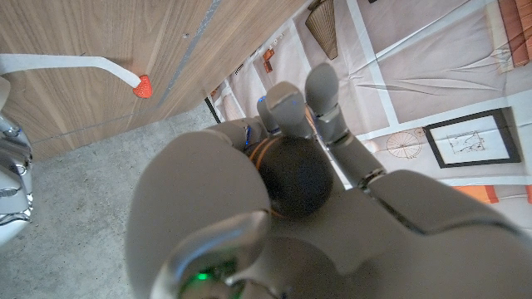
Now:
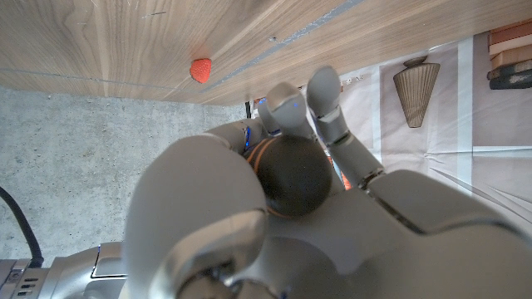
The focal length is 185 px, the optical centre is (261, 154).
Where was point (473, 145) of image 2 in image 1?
[375, 53]
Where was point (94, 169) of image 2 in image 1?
[92, 216]
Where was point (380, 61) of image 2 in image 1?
[291, 14]
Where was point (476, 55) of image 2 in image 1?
out of view
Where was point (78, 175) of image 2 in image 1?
[80, 227]
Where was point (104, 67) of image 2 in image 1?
[58, 121]
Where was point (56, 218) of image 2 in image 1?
[77, 270]
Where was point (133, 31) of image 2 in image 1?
[67, 78]
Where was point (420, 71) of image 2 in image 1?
[321, 9]
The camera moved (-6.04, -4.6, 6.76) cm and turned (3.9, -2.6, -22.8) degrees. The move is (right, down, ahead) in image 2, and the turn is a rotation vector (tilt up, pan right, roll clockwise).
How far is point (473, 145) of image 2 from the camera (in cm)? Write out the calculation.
In image 1: (375, 53)
Lens distortion: small, but non-square pixels can throw off triangulation
Depth ≈ 33.3 cm
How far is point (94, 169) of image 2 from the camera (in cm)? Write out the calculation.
In image 1: (92, 216)
Lens distortion: small
With the camera's turn undone = (92, 216) rotated by (-3.9, 2.6, 22.8) degrees = (92, 160)
Parallax in y = 160 − 169 = -9 px, too small to triangulate
Depth ≈ 66.7 cm
